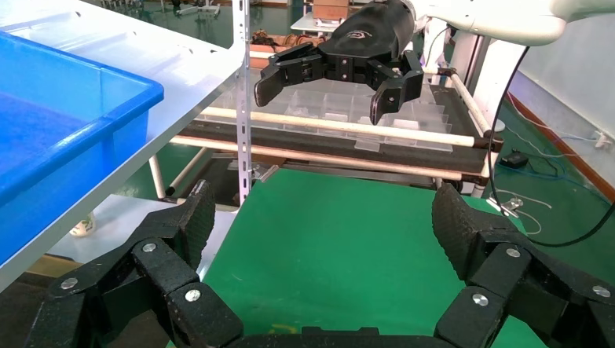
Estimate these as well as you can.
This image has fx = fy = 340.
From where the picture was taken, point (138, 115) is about 31.5 centimeters away.
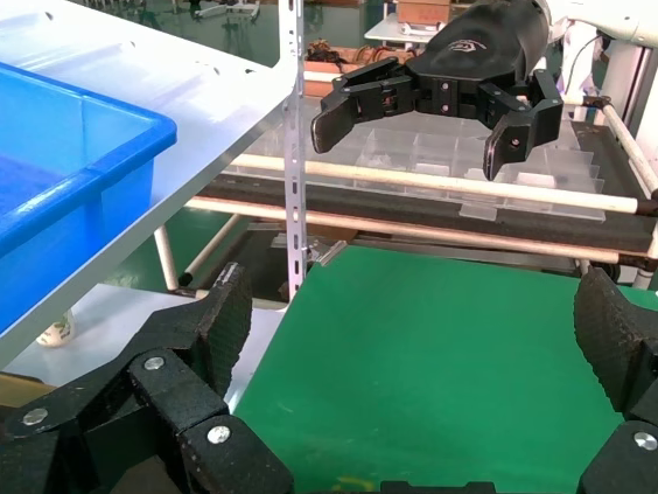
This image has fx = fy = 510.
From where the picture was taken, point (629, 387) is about 11.9 centimeters away.
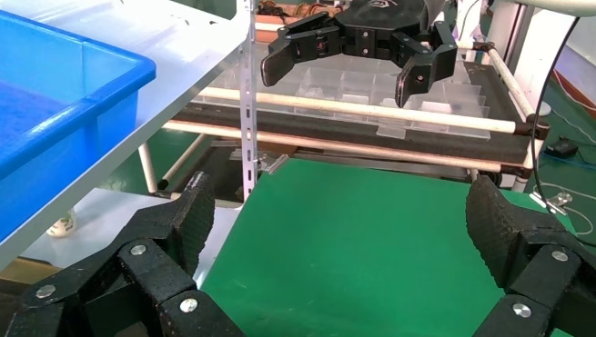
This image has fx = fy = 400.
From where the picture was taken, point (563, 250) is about 10.5 centimeters away.
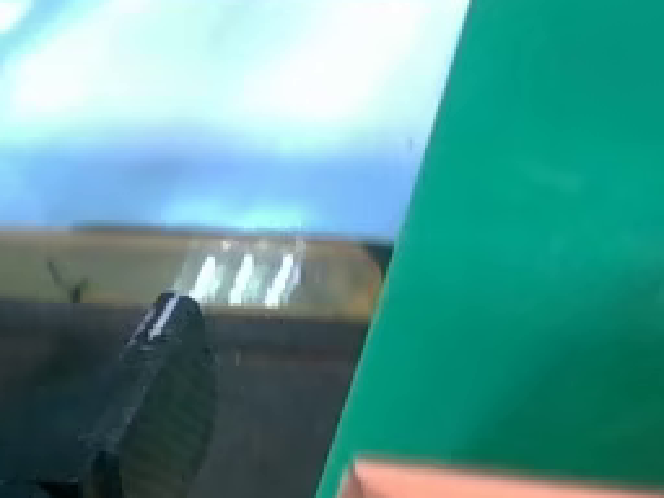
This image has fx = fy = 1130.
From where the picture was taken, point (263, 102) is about 66.2 centimeters away.
